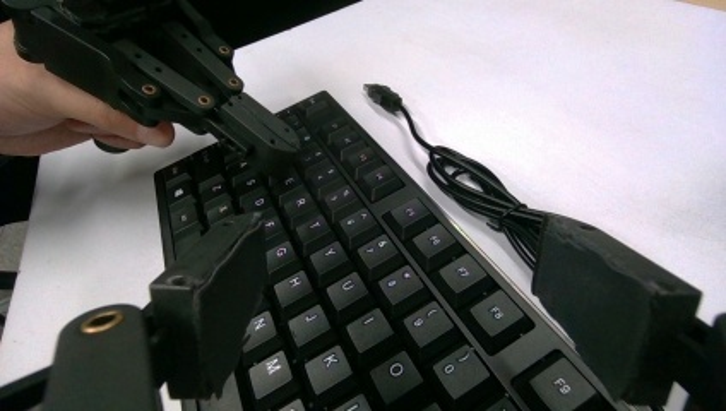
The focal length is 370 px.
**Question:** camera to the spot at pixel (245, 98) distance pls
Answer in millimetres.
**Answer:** The spot at pixel (245, 98) sits about 192 millimetres away.

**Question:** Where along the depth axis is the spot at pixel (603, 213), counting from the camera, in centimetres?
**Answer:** About 17.3 centimetres from the camera.

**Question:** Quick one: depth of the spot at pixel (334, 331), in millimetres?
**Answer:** Approximately 143 millimetres.

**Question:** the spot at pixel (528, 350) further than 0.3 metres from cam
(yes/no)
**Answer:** No.

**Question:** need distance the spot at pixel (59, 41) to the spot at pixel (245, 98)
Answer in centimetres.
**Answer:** They're about 7.7 centimetres apart.

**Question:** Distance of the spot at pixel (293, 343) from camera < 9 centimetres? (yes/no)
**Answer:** No.

